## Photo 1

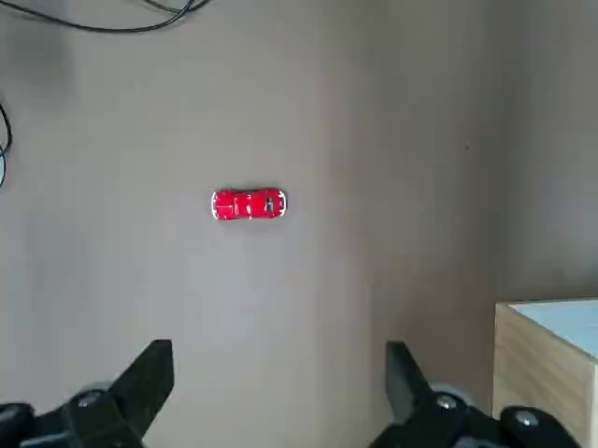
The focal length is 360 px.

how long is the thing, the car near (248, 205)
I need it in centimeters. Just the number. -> 11.8
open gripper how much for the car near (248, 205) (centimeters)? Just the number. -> 4.5
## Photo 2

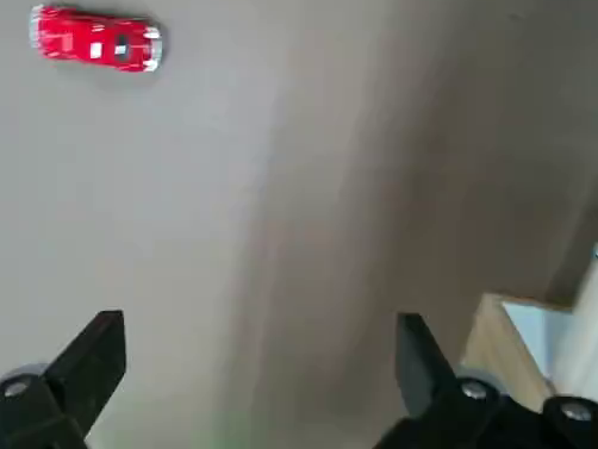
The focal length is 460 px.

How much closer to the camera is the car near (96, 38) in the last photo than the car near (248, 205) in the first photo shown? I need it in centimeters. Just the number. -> 17.4
